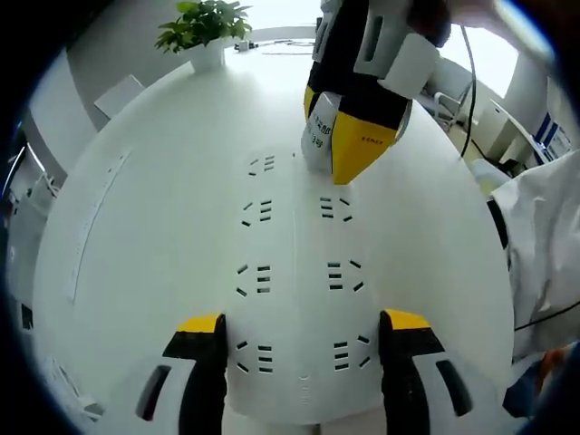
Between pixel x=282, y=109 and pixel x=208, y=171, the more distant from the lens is pixel x=282, y=109.
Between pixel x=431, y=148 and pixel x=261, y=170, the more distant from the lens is pixel x=431, y=148.
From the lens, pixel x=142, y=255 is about 0.144 m away.
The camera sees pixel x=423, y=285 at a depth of 0.127 m.
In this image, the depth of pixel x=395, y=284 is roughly 0.130 m.
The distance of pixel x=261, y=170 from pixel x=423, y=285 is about 0.159 m.
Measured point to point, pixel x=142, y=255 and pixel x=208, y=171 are 0.116 m apart.
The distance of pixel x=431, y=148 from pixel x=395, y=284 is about 0.214 m.
